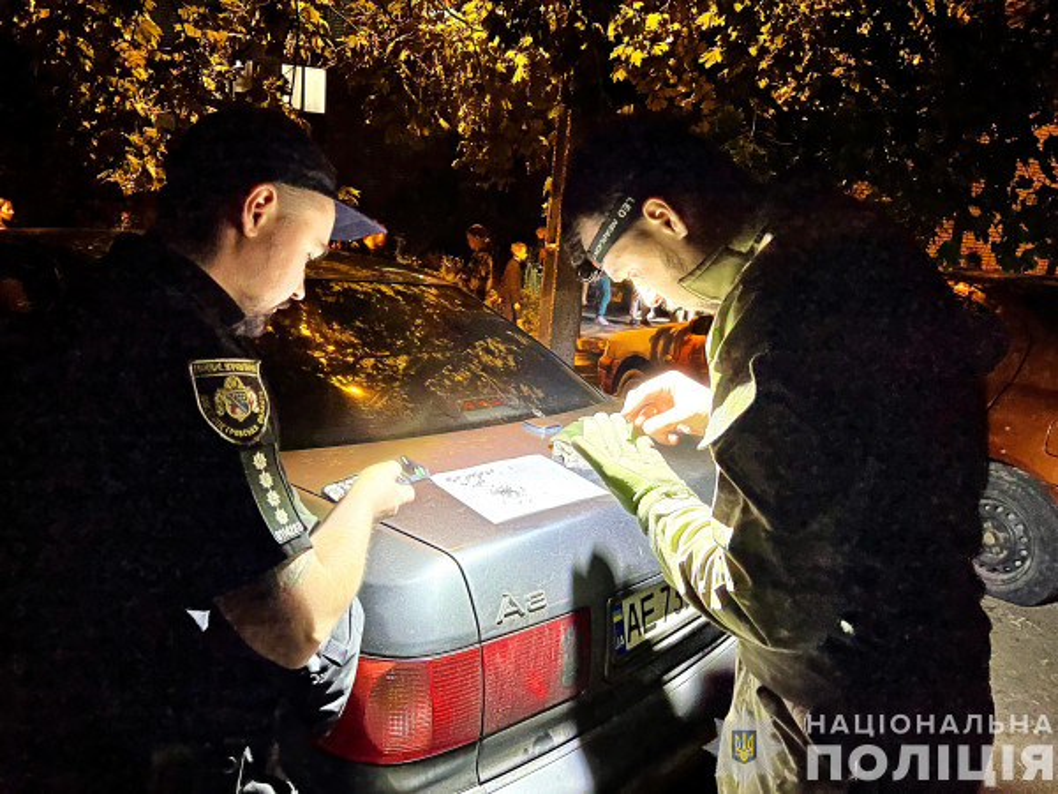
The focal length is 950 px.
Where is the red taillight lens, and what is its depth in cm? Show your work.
Pixel: (461, 694)
Edges: (320, 743), (588, 648)
Size in pixels = √((588 - 320)² + (743 - 648)²) = 284 px
Actual size ≈ 40.6 cm
Distance from the camera = focal length × actual size / size in pixels = 950 × 40.6 / 284 = 135.8 cm
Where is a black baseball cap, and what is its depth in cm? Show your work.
Pixel: (256, 163)
Edges: (180, 140), (385, 228)
Size in pixels = √((385 - 180)² + (228 - 140)²) = 223 px
Actual size ≈ 27.8 cm
Distance from the camera = focal length × actual size / size in pixels = 950 × 27.8 / 223 = 118.4 cm
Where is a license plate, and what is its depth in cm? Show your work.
Pixel: (646, 616)
Edges: (614, 634), (681, 597)
Size in pixels = √((681 - 614)² + (634 - 597)²) = 77 px
Actual size ≈ 12.9 cm
Distance from the camera = focal length × actual size / size in pixels = 950 × 12.9 / 77 = 159.2 cm
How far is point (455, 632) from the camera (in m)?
1.33
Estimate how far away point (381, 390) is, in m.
1.94
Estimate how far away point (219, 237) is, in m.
1.15
